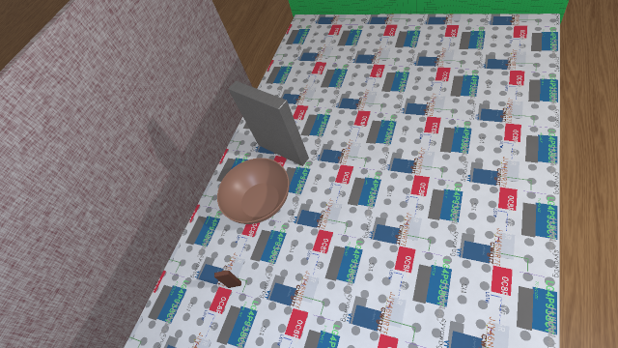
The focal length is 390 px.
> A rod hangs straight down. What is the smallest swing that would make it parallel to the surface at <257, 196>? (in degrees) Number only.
90
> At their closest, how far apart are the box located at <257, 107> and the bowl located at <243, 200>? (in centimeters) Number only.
4.5
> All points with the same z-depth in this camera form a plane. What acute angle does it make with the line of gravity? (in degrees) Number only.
54
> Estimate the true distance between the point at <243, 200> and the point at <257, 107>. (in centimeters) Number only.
24.1
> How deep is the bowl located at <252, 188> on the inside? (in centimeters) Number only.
5.4
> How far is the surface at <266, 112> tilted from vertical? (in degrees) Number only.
0
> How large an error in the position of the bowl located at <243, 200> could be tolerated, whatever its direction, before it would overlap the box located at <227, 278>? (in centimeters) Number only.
11.6
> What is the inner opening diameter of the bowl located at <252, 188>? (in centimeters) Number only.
17.5
